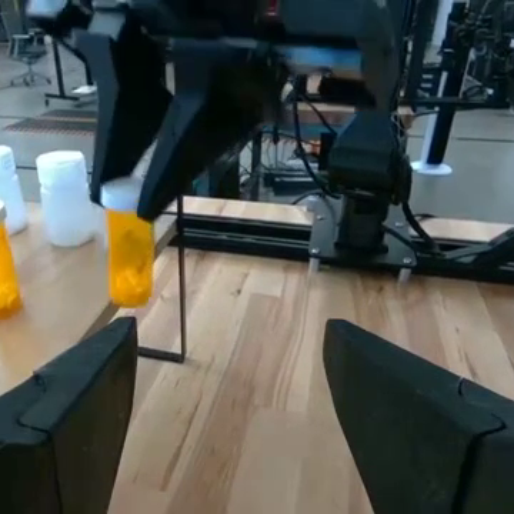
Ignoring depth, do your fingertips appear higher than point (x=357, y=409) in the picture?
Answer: Yes.
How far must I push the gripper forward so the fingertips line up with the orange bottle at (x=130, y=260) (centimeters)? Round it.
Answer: Estimated 13 cm.
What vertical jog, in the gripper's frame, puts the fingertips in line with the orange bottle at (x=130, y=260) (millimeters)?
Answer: Shift 26 mm down.
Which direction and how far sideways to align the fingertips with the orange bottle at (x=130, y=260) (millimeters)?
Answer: That's 45 mm left.
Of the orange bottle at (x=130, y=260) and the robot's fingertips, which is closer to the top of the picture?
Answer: The orange bottle at (x=130, y=260) is closer to the top edge than the robot's fingertips.
